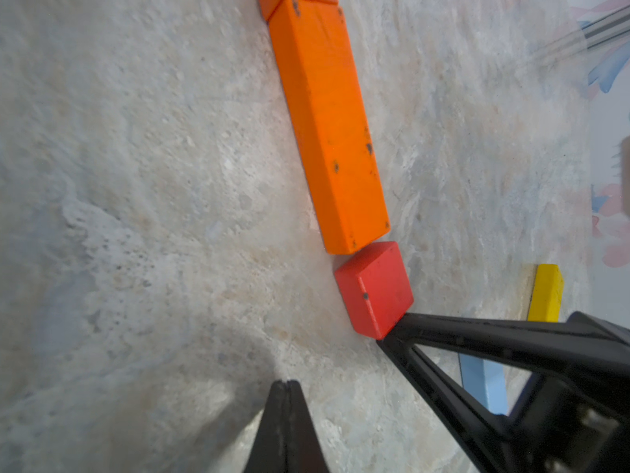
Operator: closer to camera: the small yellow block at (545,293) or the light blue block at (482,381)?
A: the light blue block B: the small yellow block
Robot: A
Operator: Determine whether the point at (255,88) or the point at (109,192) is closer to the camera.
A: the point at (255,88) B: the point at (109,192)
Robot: B
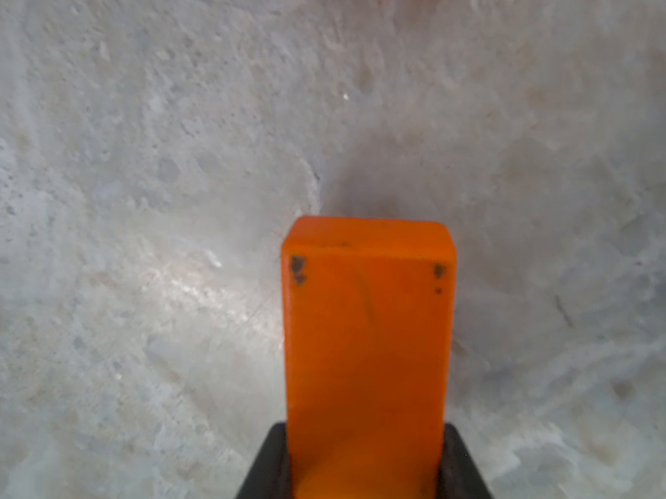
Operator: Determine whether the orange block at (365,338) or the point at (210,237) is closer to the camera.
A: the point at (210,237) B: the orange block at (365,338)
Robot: B
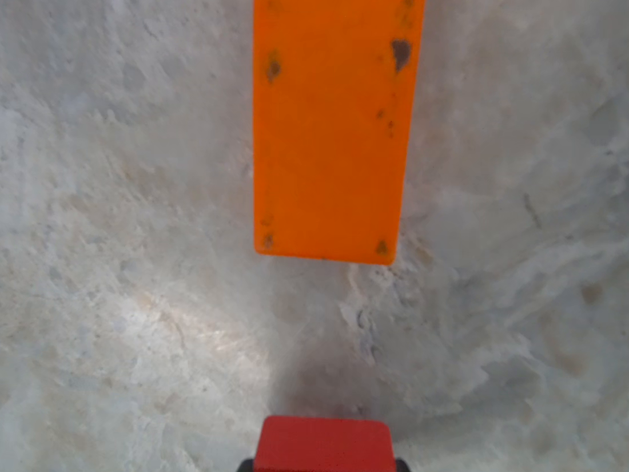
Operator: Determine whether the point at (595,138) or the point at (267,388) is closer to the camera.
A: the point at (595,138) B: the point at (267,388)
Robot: A
